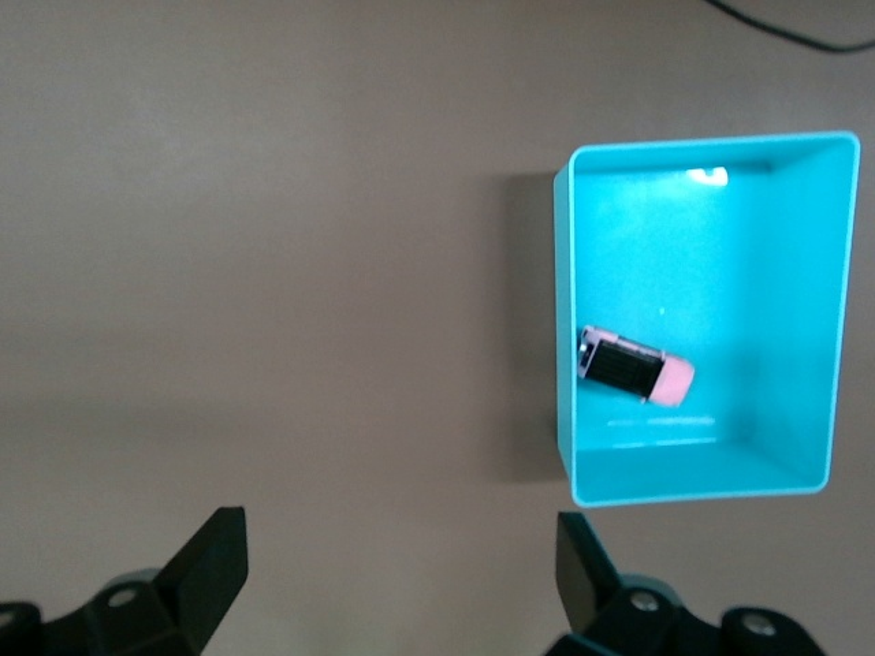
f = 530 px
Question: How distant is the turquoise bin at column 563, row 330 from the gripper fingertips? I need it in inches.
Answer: 14.4 inches

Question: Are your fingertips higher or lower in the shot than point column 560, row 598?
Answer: higher

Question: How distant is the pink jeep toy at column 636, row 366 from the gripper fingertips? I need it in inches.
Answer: 16.0 inches

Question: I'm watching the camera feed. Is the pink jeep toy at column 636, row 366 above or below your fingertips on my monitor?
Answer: above

